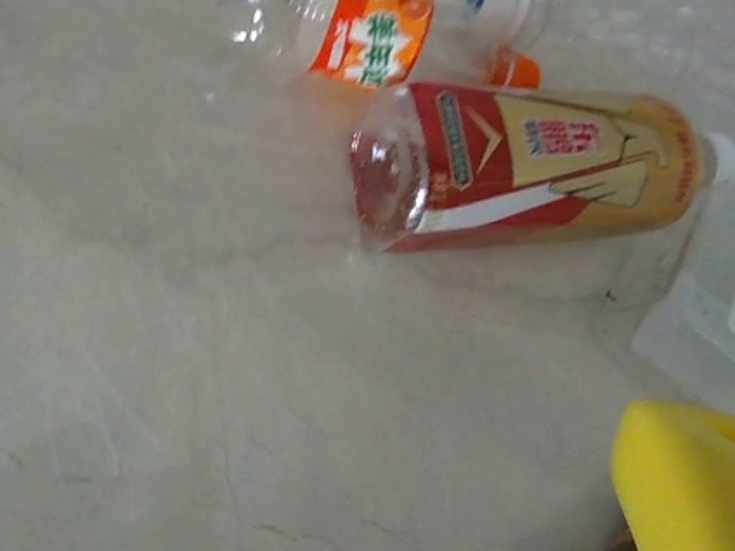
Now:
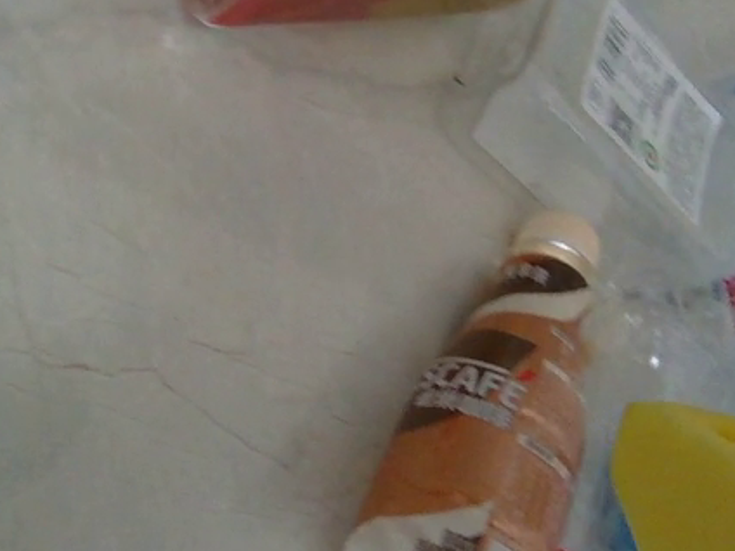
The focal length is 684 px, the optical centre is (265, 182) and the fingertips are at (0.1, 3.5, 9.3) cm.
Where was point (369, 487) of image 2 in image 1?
out of view
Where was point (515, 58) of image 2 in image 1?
[665, 277]
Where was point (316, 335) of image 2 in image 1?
[471, 525]
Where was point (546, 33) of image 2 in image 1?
[690, 259]
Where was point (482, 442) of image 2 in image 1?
out of view
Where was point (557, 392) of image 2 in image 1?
out of view
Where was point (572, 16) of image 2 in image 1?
[718, 242]
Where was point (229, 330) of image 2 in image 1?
[393, 511]
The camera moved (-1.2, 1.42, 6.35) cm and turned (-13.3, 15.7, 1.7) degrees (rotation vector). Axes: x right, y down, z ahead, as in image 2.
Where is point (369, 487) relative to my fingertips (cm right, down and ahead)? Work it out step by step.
In image 1: out of view, so can't triangulate
Depth by eye: about 22.0 cm
Right of the camera = (x - centre x) * depth / focal length = (369 - 265) * 22.0 / 684 = 3.3 cm
Down from the camera = (y - centre y) * depth / focal length = (487 - 182) * 22.0 / 684 = 9.8 cm
From the fingertips = (right, down, depth) - fingertips = (3.3, 9.8, 22.0) - (0.1, 3.5, 9.3) = (3.2, 6.3, 12.7) cm
Is that point where the fingertips would close? no
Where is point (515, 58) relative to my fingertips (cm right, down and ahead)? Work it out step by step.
In image 1: (665, 277)
Lens distortion: small
Without the rotation = (665, 277) rotated by (13.3, -15.7, -1.7) degrees = (442, 107)
Parallax in x = 442 - 515 = -73 px
Pixels from centre = 442 - 265 = 177 px
Depth = (focal length * move right - pixels from centre * move ahead) / parallax = (684 * (-1.2) - 177 * 6.35) / (-73) = (-820.8 - 1123.95) / (-73) = -1944.75 / (-73) = 26.6 cm
Right of the camera = (x - centre x) * depth / focal length = (515 - 265) * 26.6 / 684 = 9.7 cm
Down from the camera = (y - centre y) * depth / focal length = (58 - 182) * 26.6 / 684 = -4.8 cm
From the fingertips = (right, down, depth) - fingertips = (9.7, -4.8, 26.6) - (0.1, 3.5, 9.3) = (9.6, -8.3, 17.3) cm
Is that point where the fingertips would close? no
